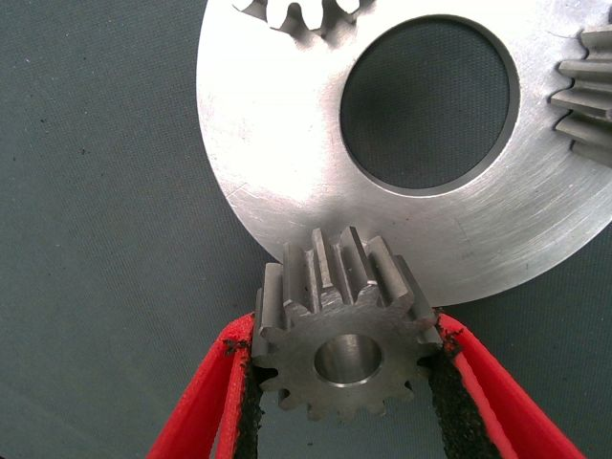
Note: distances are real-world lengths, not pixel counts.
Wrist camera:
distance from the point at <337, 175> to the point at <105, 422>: 7.1 inches
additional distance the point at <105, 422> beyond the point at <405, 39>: 3.4 inches
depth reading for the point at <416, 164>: 4.7 inches
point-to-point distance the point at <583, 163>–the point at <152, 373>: 7.4 inches
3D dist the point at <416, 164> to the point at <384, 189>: 0.5 inches
